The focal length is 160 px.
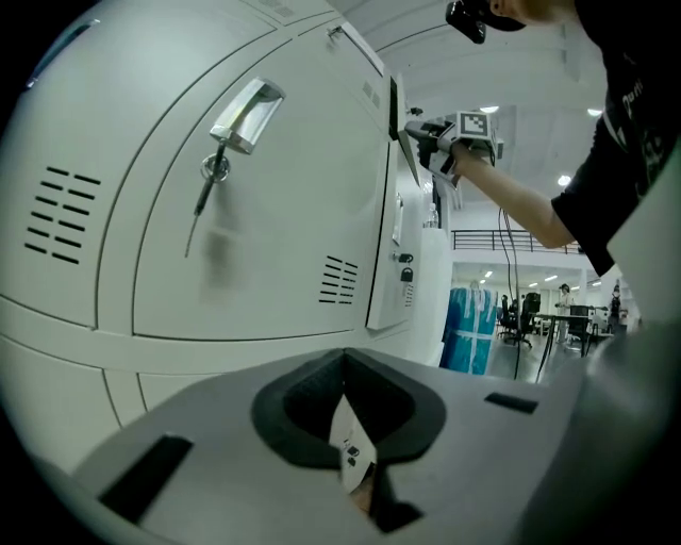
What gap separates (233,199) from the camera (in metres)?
0.113

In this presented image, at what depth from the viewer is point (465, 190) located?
183.97 inches

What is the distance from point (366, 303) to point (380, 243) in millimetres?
114

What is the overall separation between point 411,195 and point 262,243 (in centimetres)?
44.7

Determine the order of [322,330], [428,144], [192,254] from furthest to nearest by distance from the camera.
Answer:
[428,144] → [322,330] → [192,254]

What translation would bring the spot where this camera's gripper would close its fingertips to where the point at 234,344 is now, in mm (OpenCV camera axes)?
(-100, 12, 7)

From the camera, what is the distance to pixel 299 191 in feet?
0.529

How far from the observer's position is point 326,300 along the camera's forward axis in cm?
19.8

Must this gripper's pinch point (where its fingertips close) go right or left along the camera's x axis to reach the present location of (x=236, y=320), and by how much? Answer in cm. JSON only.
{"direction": "left", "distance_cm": 9.7}

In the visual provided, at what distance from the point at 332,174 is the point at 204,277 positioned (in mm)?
188

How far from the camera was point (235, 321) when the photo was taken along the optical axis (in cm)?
11.9

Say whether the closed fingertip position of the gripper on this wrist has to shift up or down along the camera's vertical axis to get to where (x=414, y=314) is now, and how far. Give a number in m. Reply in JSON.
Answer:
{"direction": "down", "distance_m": 0.099}

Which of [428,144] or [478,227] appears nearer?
[428,144]

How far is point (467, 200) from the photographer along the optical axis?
5.142 meters

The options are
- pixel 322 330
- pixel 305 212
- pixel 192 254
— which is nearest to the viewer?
pixel 192 254

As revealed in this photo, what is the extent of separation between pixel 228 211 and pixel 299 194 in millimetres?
77

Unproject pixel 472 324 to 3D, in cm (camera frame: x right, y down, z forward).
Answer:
(118.0, 49.0, 114.9)

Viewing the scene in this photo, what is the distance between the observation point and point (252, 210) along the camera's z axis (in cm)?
12.6

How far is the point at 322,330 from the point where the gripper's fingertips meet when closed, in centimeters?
9.5

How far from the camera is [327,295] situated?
19.9 cm

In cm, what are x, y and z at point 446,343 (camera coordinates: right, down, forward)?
(108.7, 76.2, 138.7)

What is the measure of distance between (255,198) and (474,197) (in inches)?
296.81

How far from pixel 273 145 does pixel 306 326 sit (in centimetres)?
19.9

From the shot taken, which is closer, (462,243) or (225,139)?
(225,139)

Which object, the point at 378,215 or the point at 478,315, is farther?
the point at 478,315

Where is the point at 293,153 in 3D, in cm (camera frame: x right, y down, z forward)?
(-5.2, -12.7, 15.0)

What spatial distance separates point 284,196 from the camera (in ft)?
0.488
